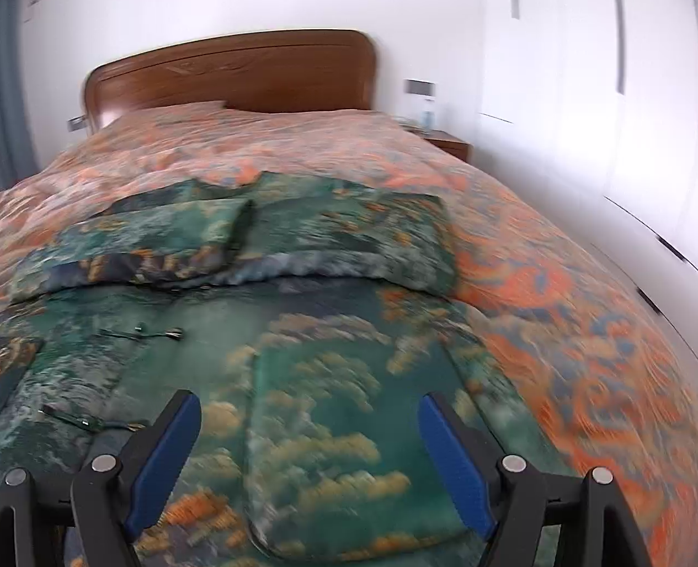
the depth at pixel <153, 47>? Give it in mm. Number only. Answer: 1529
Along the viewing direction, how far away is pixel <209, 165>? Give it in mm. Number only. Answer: 693
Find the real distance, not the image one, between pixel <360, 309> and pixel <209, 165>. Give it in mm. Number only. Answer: 600
